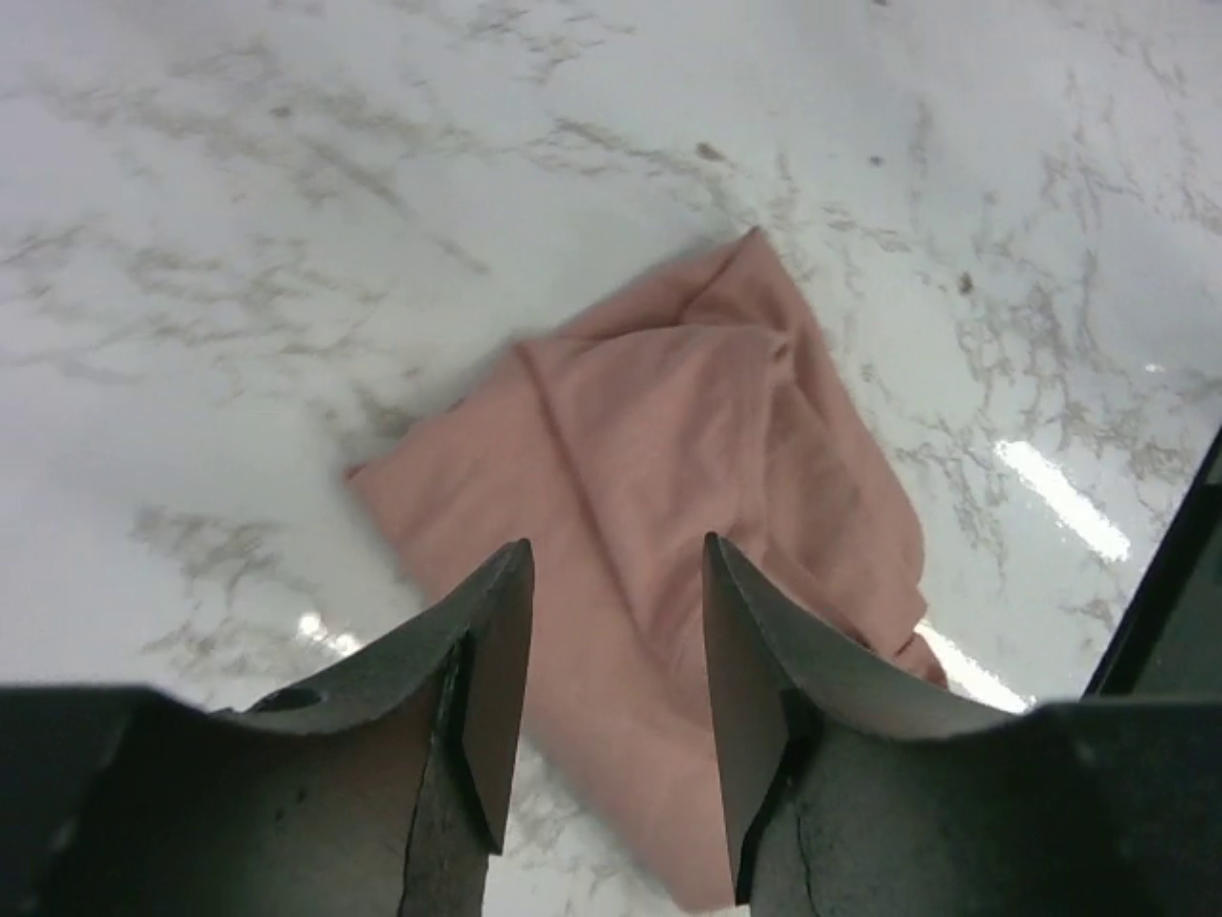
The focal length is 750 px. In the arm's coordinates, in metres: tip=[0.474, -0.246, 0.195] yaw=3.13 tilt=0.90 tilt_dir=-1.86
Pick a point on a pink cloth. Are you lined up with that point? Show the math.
Pink cloth: pixel (684, 411)
Where the gripper would land if lowered straight down: (491, 500)
Error right in the image ≈ 0.074 m
Error up in the image ≈ 0.035 m
Image right, in the arm's axes = (cos(yaw), sin(yaw)) = (cos(3.13), sin(3.13)) = (-1.000, 0.012)
Image up, in the arm's axes = (-sin(yaw), cos(yaw)) = (-0.012, -1.000)
Move = error right × image right + error up × image up = 0.074 × (-1.000, 0.012) + 0.035 × (-0.012, -1.000) = (-0.074, -0.034) m
Goal = tip + move = (0.474, -0.246) + (-0.074, -0.034) = (0.400, -0.280) m
Length of the move = √((-0.074)² + (-0.034)²) = 0.081 m
Lined up (within 0.02 m)? 0.081 ≥ 0.02, so no
